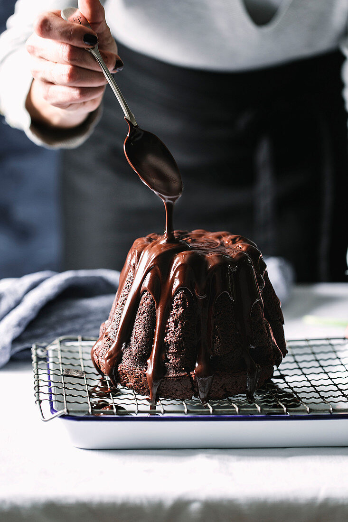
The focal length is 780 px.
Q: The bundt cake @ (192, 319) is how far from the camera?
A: 671 millimeters
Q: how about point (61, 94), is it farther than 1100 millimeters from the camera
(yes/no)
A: no
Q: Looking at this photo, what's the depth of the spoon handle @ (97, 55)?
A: 704 millimeters
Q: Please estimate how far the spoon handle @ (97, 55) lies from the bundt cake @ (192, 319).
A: 252 millimeters
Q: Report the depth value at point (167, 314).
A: 674 millimeters
